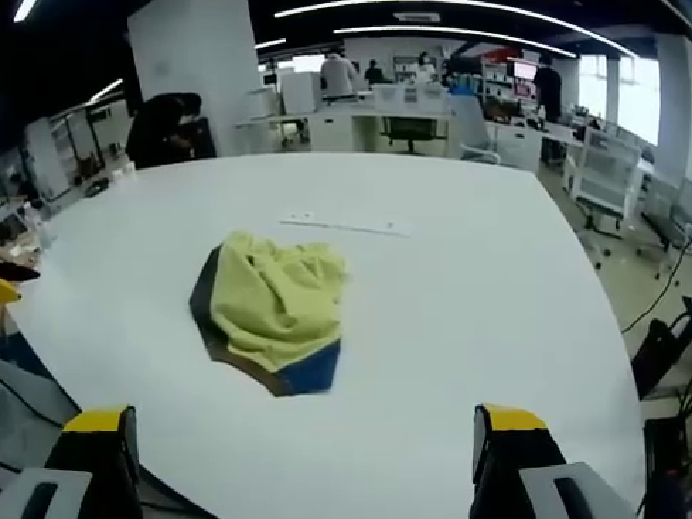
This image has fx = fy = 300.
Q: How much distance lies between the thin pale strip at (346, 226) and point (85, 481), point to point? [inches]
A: about 25.0 inches
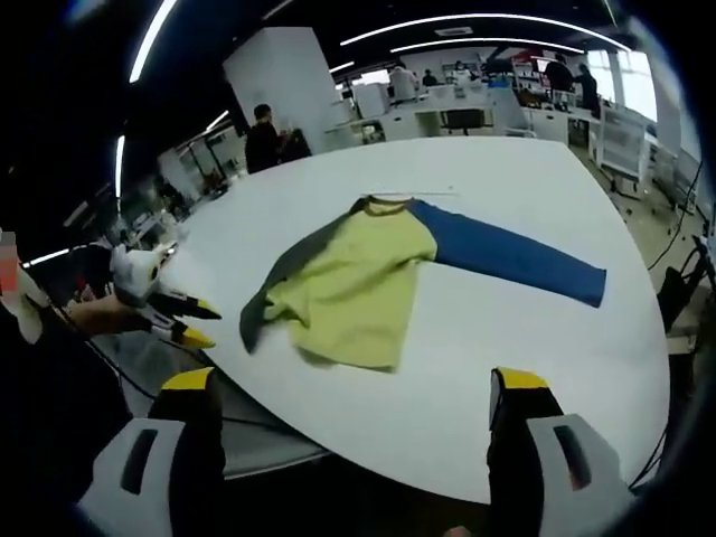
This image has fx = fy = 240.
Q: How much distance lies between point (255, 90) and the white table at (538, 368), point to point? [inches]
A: about 149.8 inches
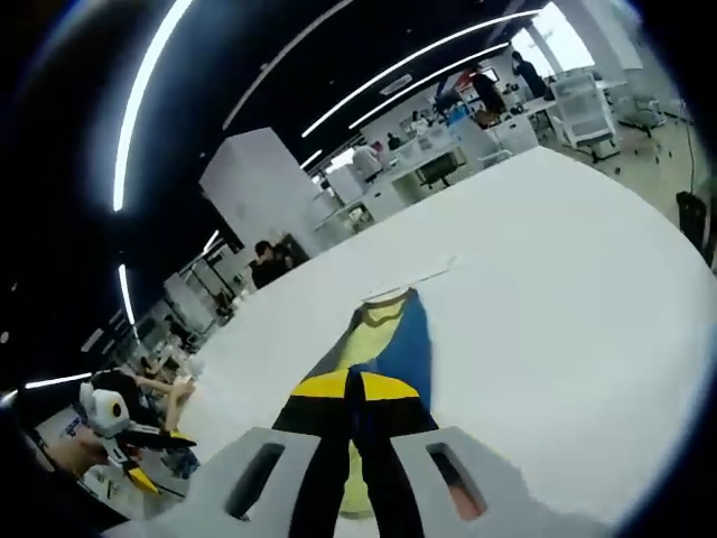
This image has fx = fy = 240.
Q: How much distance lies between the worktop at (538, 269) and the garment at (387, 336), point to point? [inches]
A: about 11.8 inches
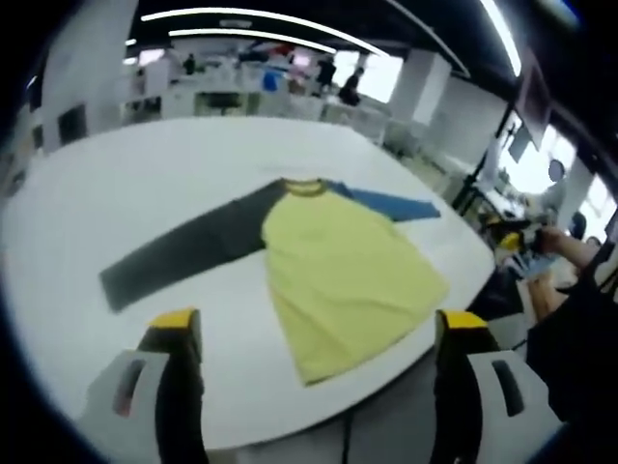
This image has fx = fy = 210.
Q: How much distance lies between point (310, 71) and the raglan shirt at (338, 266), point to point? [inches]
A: about 226.2 inches
